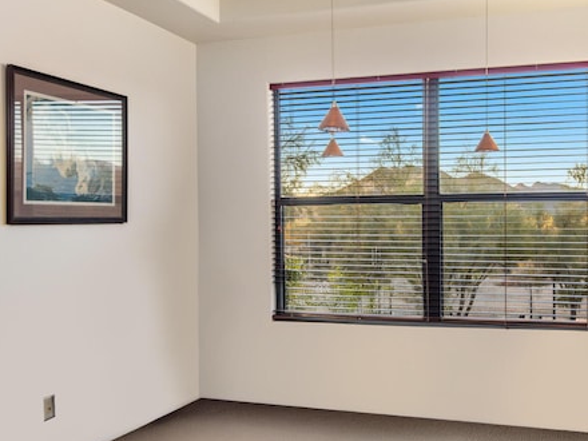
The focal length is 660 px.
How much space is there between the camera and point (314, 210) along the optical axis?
446 centimetres

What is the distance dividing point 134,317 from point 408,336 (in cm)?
170

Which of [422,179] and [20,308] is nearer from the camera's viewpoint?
[20,308]

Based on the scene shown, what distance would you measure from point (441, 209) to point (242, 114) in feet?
4.94

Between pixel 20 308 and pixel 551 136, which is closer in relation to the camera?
pixel 20 308

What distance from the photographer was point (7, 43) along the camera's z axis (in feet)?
10.5

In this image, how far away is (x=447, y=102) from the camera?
4131 mm

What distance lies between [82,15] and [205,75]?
44.6 inches

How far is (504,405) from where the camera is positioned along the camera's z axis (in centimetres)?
392

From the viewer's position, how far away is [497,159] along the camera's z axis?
158 inches

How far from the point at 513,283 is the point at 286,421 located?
165 cm

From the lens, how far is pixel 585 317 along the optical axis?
3.81m

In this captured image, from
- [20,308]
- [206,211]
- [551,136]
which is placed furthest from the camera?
[206,211]

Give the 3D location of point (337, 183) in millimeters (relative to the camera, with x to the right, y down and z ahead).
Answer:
(291, -245, 4388)

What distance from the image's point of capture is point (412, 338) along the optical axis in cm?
414

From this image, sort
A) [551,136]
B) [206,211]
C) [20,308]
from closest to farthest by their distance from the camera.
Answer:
1. [20,308]
2. [551,136]
3. [206,211]

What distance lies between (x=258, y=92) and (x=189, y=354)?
6.10ft

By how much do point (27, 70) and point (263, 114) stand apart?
1.63m

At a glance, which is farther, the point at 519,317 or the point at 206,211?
the point at 206,211

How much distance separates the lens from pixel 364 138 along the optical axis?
14.1 ft

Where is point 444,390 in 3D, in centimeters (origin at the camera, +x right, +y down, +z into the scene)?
(94, 106, 405)

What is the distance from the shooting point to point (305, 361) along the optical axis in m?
4.40

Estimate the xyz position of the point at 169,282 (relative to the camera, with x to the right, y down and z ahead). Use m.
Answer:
(-0.82, 0.41, 4.40)
